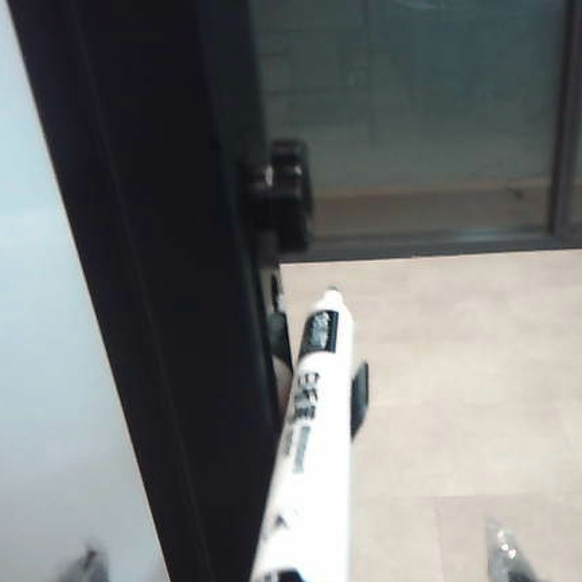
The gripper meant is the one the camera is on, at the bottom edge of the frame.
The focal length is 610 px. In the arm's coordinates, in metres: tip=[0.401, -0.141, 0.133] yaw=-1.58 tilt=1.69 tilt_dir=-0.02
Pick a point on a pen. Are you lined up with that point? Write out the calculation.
Pen: pixel (316, 459)
Spot straight below the gripper: (297, 558)
Error right in the image ~ 0.001 m
Error up in the image ~ 0.023 m
Image right, in the arm's axes = (cos(yaw), sin(yaw)) = (cos(-1.58), sin(-1.58)) = (-0.009, -1.000)
Image up, in the arm's axes = (-sin(yaw), cos(yaw)) = (1.000, -0.009)
Move = error right * image right + error up * image up = 0.001 * (-0.009, -1.000) + 0.023 * (1.000, -0.009) = (0.023, -0.001) m
Goal = tip + move = (0.401, -0.141) + (0.023, -0.001) = (0.424, -0.142) m
Distance to move = sqrt(0.023**2 + (-0.001)**2) = 0.023 m
Lined up (within 0.02 m)? 0.023 >= 0.02, so no
